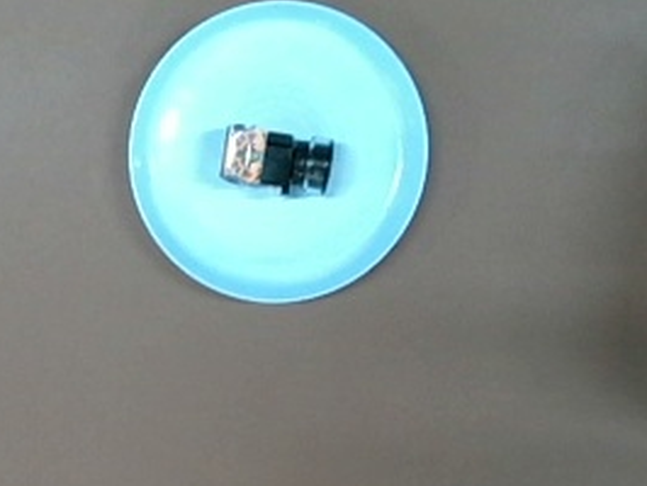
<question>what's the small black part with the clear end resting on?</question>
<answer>on the plate</answer>
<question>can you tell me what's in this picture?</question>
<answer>a small black part with a clear, copper-toned end sits on a light blue plate on a plain grayish-brown surface.</answer>
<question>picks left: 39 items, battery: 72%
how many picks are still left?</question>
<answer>there are 39 items left to pick.</answer>
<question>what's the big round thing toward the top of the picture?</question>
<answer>a light blue plate</answer>
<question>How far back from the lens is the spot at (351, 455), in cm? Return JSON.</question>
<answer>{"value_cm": 63.6}</answer>
